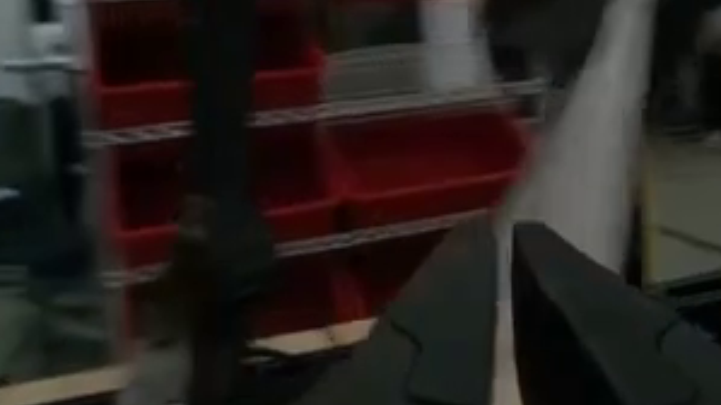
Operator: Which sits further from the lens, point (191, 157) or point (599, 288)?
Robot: Given point (599, 288) and point (191, 157), the farther one from the lens is point (191, 157).
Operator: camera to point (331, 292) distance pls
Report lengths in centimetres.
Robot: The estimated depth of point (331, 292) from the camera is 202.5 centimeters.
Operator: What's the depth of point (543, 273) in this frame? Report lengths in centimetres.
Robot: Point (543, 273) sits 8.7 centimeters from the camera.
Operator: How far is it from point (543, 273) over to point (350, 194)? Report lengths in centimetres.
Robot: Measured point to point, point (543, 273) and point (350, 194) are 189.1 centimeters apart.
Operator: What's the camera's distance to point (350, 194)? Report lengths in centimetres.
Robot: From the viewpoint of this photo, point (350, 194) is 197.7 centimeters away.
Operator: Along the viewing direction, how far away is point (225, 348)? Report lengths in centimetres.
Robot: Point (225, 348) has a depth from the camera of 63.9 centimeters.
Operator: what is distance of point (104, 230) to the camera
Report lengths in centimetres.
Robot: The camera is separated from point (104, 230) by 195.1 centimeters.
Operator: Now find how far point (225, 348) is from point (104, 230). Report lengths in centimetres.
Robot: The actual distance between point (104, 230) and point (225, 348) is close to 140.6 centimeters.
